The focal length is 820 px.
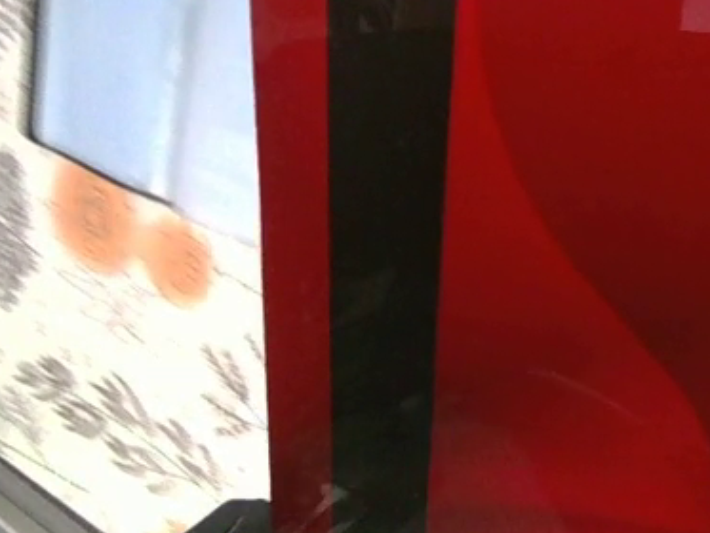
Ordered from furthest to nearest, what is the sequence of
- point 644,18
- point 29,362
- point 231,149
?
1. point 29,362
2. point 231,149
3. point 644,18

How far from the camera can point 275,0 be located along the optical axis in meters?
0.069

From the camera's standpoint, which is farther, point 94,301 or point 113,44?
point 94,301

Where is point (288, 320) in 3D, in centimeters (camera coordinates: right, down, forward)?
(-0.6, 0.5, 8.3)

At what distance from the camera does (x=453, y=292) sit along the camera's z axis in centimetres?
7.9

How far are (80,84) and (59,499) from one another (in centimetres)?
16.8

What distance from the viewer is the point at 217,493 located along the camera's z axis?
11.68 inches

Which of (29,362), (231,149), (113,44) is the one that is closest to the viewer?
(231,149)

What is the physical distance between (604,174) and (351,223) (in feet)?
0.078

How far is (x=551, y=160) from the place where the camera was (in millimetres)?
72

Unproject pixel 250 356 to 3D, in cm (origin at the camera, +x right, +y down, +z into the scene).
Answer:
(-3.2, 2.9, 27.5)

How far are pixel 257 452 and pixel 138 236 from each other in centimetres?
8.3

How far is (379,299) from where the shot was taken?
0.081 m

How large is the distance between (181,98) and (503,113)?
0.203 m

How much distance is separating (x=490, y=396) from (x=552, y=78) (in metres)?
0.034

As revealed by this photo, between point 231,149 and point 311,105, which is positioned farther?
point 231,149

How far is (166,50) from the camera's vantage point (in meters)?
0.260

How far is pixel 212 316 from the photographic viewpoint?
28.1 cm

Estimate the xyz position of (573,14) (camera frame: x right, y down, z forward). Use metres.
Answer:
(0.018, -0.021, 0.066)

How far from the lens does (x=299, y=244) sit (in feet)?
0.260

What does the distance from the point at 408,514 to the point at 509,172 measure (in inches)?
1.67

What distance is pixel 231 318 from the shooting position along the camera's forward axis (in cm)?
27.6

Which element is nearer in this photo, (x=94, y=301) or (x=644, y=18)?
(x=644, y=18)
